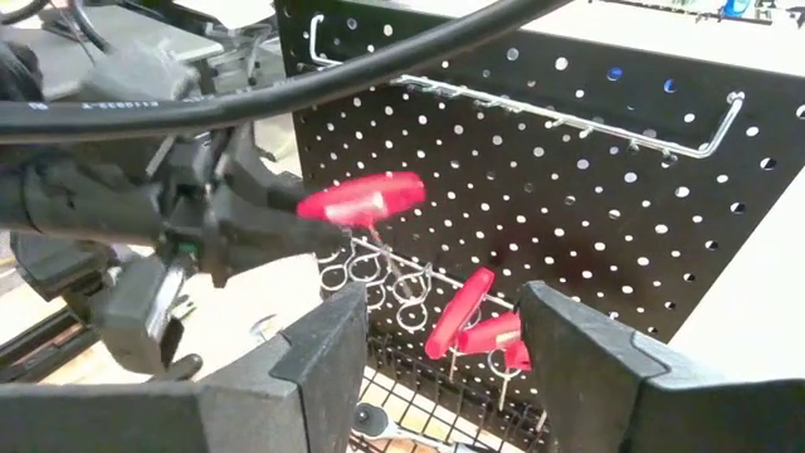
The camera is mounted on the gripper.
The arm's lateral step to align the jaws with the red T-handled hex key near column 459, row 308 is 2.2 cm right.
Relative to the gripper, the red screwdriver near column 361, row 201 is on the left.
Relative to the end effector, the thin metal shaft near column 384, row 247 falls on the left.
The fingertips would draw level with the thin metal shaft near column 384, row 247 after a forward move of 23.0 cm.
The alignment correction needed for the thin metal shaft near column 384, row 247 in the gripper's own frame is 3.4 cm left and 8.6 cm down.
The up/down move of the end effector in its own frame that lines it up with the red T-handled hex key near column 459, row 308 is 8.9 cm down.
